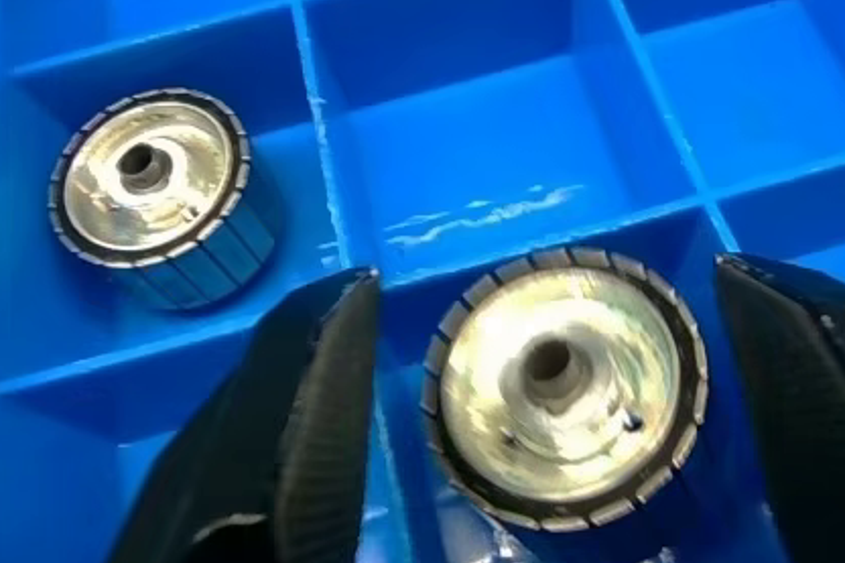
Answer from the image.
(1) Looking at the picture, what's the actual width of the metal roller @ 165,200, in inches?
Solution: About 1.5 in, judging by the image.
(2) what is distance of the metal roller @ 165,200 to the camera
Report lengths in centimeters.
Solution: Depth: 12.7 cm.
